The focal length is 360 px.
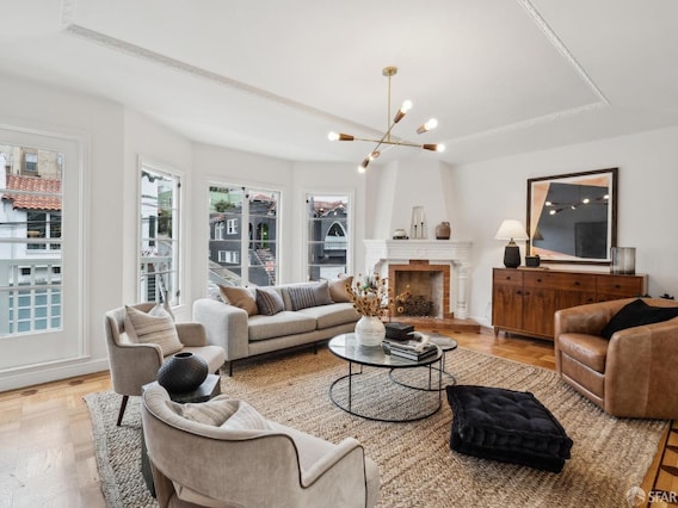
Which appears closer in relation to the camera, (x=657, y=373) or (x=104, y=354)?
(x=657, y=373)

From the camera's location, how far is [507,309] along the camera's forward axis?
495 cm

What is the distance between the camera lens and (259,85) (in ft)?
10.3

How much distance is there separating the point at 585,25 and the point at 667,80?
1324mm

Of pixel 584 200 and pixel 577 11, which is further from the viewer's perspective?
pixel 584 200

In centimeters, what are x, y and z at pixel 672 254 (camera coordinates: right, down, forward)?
(365, 1, 415)

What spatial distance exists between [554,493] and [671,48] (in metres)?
2.87

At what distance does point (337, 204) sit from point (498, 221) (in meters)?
2.51

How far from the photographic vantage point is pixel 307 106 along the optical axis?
12.0 feet

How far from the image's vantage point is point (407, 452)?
227cm

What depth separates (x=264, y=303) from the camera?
403 centimetres

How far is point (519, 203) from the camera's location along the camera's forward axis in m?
5.30

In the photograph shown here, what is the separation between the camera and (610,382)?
9.10 feet

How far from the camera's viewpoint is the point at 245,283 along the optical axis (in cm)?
551

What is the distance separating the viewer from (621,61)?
2698mm

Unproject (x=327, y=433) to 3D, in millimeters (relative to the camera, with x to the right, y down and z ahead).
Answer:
(-81, 1208, 2452)

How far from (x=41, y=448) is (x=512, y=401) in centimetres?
299

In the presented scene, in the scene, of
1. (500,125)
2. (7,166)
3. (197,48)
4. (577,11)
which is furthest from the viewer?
(500,125)

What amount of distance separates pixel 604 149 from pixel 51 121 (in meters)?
5.98

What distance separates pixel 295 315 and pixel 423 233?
9.11 ft

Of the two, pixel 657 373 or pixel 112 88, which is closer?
pixel 657 373

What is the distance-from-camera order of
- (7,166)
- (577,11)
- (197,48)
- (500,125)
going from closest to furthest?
1. (577,11)
2. (197,48)
3. (7,166)
4. (500,125)

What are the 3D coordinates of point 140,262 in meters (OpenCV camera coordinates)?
(-2.17, 0.10, 3.89)
